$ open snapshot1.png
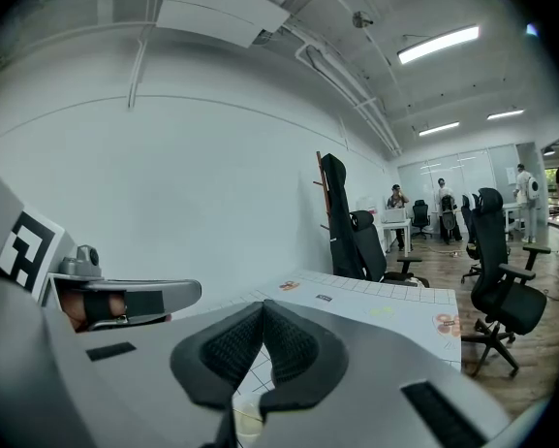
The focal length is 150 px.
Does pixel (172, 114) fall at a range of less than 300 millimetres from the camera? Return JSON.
{"result": false}

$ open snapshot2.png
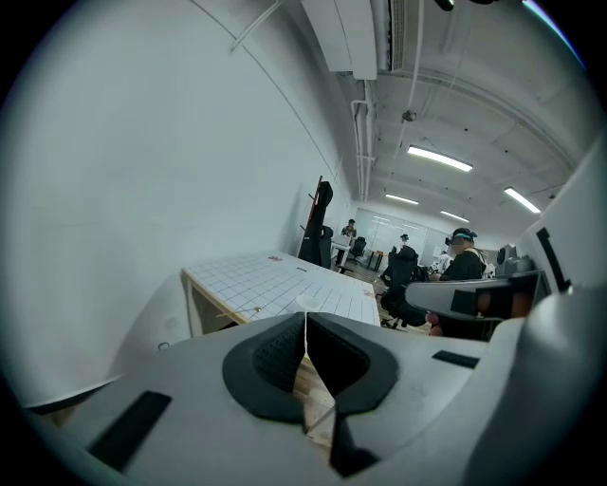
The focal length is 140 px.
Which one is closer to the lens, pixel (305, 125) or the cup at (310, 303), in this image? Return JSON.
{"result": "cup at (310, 303)"}

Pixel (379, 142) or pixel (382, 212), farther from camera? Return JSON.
{"result": "pixel (382, 212)"}

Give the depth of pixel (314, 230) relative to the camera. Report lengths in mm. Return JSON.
{"result_mm": 1620}

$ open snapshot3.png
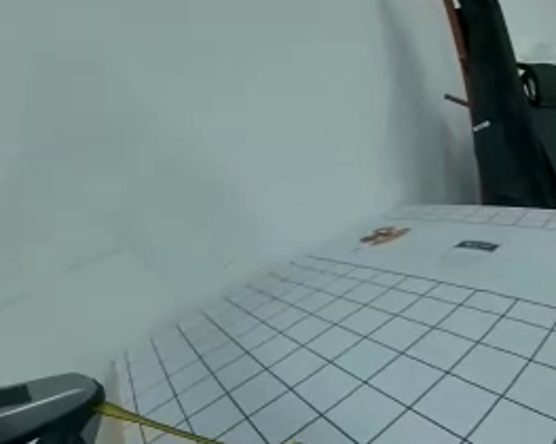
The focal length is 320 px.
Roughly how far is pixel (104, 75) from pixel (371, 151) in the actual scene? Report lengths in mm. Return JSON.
{"result_mm": 757}

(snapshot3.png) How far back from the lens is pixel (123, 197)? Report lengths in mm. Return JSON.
{"result_mm": 692}

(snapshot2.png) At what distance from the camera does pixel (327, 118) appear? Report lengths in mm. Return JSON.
{"result_mm": 1692}

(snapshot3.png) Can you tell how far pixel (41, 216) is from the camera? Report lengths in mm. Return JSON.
{"result_mm": 612}

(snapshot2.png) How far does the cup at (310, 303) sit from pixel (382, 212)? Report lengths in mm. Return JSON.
{"result_mm": 5261}

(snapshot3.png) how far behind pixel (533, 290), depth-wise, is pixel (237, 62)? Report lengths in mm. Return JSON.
{"result_mm": 434}

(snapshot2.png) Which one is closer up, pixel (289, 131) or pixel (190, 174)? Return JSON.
{"result": "pixel (190, 174)"}

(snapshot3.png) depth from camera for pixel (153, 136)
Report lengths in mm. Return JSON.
{"result_mm": 722}

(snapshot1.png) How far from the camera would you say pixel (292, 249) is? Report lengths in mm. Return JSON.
{"result_mm": 1157}

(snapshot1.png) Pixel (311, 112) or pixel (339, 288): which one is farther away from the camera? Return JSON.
{"result": "pixel (311, 112)"}

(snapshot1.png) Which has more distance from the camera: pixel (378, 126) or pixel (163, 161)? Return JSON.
{"result": "pixel (378, 126)"}

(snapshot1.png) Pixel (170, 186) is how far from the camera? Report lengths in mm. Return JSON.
{"result_mm": 664}

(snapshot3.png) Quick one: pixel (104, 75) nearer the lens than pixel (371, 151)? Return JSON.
{"result": true}

